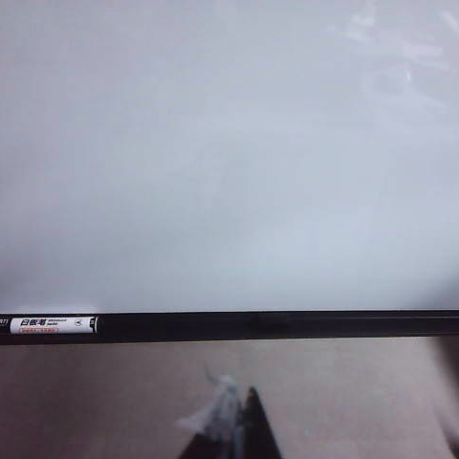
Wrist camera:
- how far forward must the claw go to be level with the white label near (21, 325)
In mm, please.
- Roughly 243 mm ahead of the tips.
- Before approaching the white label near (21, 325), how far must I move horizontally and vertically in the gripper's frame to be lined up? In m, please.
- Go 0.233 m to the left and 0.193 m down.
